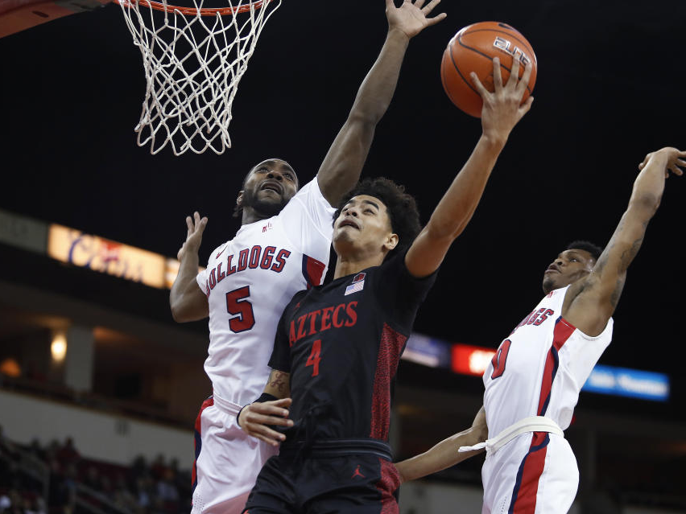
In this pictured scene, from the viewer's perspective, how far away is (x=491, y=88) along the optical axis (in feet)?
10.3

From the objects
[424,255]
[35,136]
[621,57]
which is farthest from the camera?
[35,136]

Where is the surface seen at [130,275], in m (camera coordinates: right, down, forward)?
(-3.91, 0.34, 17.59)

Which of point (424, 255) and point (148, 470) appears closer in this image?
point (424, 255)

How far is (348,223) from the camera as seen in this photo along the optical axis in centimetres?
327

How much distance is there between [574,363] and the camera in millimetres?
3878

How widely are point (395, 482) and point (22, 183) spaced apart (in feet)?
50.8

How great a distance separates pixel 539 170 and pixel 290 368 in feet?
43.0

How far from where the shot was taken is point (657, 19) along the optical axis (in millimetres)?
11756

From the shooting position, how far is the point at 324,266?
3.73m

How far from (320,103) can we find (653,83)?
4.76 metres

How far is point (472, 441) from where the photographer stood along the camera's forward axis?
13.2 ft

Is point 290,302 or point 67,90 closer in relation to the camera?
point 290,302

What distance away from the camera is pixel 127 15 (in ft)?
14.9

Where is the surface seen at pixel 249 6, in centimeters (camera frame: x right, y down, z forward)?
(-47, -125, 477)

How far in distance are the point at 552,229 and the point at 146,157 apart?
24.8 feet

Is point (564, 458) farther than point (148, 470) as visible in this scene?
No

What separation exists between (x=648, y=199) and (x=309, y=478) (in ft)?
6.35

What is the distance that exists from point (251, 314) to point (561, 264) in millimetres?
1609

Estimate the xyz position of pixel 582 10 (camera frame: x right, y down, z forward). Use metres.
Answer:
(2.99, -3.09, 11.88)

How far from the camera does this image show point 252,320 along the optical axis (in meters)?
3.55

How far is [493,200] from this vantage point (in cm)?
1676

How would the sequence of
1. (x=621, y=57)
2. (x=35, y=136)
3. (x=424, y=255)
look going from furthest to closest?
(x=35, y=136) → (x=621, y=57) → (x=424, y=255)
